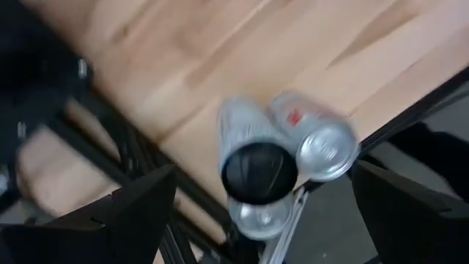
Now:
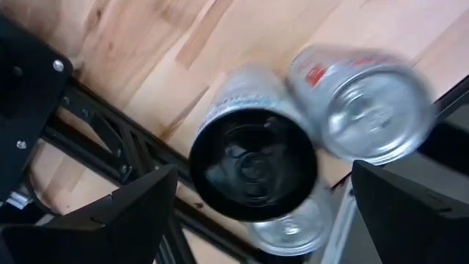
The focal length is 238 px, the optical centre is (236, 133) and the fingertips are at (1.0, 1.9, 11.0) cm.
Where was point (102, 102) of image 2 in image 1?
[110, 105]
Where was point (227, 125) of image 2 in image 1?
[249, 147]
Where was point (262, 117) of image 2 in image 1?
[270, 146]
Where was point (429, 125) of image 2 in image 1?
[355, 158]
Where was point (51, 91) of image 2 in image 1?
[68, 89]
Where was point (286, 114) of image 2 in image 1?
[283, 146]
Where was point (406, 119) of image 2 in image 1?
[344, 154]
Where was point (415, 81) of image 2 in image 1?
[351, 132]
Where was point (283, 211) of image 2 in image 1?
[269, 201]
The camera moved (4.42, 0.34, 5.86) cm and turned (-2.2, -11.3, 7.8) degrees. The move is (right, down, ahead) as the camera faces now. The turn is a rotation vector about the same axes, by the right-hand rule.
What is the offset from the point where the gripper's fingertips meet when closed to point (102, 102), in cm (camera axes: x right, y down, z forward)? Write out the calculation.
Same point in image 1: (110, 105)
Lens distortion: small
Corrected for the turn = (110, 105) rotated by (2.2, 11.3, -7.8) degrees = (162, 111)
Disparity in x = 162 - 102 = 60 px
Pixels from centre = 162 - 236 = -74 px
Depth = (focal length × move right - pixels from centre × move ahead) / disparity = (238 × 4.42 - (-74) × 5.86) / 60 = (1051.96 - (-433.64)) / 60 = 1485.6 / 60 = 24.8 cm
Right of the camera = (x - centre x) × depth / focal length = (102 - 236) × 24.8 / 238 = -14.0 cm
Down from the camera = (y - centre y) × depth / focal length = (102 - 133) × 24.8 / 238 = -3.2 cm
From the fingertips = (right, down, depth) - fingertips = (-14.0, -3.2, 24.8) - (1.0, 1.9, 11.0) = (-15.0, -5.1, 13.8) cm
Between the fingers? no
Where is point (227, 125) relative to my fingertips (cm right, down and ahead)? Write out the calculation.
Same point in image 1: (249, 147)
Lens distortion: small
Corrected for the turn = (249, 147) rotated by (2.2, 11.3, -7.8) degrees = (298, 133)
Disparity in x = 298 - 227 = 71 px
Pixels from centre = 298 - 236 = 62 px
Depth = (focal length × move right - pixels from centre × move ahead) / disparity = (238 × 4.42 - 62 × 5.86) / 71 = (1051.96 - 363.32) / 71 = 688.64 / 71 = 9.7 cm
Right of the camera = (x - centre x) × depth / focal length = (227 - 236) × 9.7 / 238 = -0.4 cm
Down from the camera = (y - centre y) × depth / focal length = (125 - 133) × 9.7 / 238 = -0.3 cm
From the fingertips = (right, down, depth) - fingertips = (-0.4, -0.3, 9.7) - (1.0, 1.9, 11.0) = (-1.4, -2.2, -1.3) cm
Between the fingers? no
